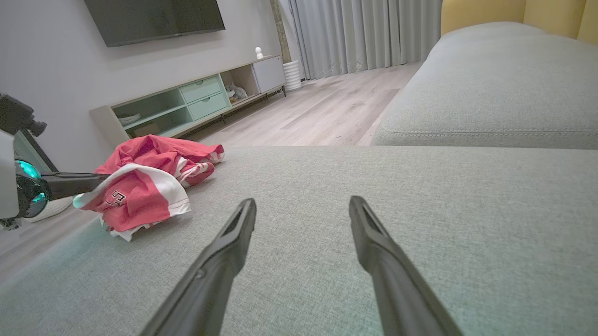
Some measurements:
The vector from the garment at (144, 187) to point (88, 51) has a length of 2.21 meters.
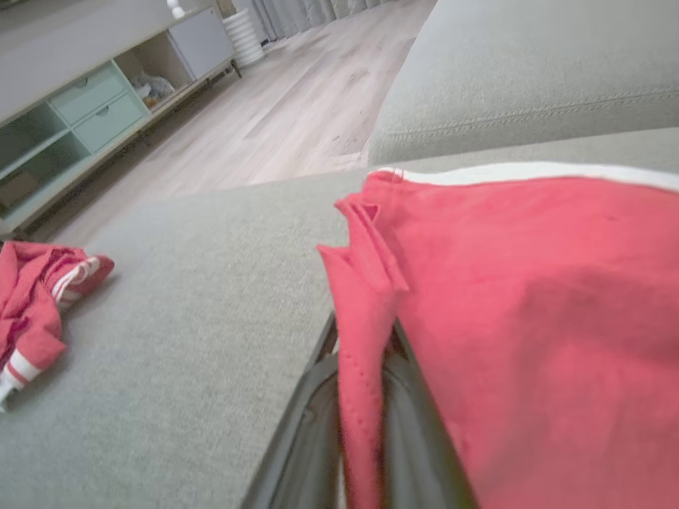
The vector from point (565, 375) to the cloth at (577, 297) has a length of 0.03 meters.
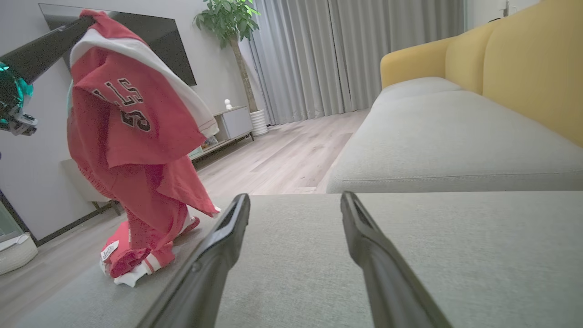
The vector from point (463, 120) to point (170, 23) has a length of 2.96 meters.
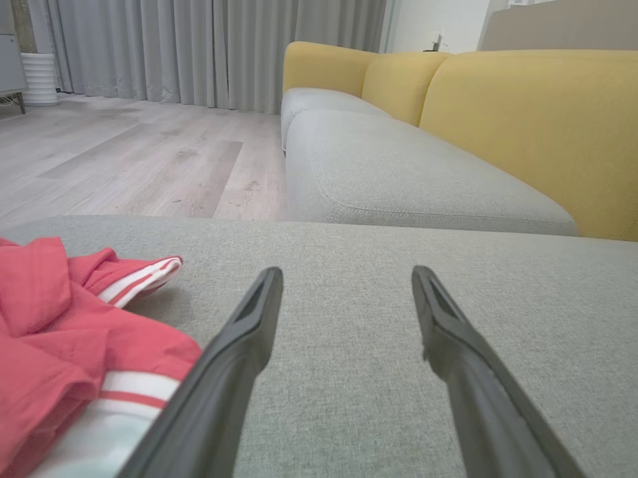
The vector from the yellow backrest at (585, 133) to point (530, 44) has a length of 0.85 meters.
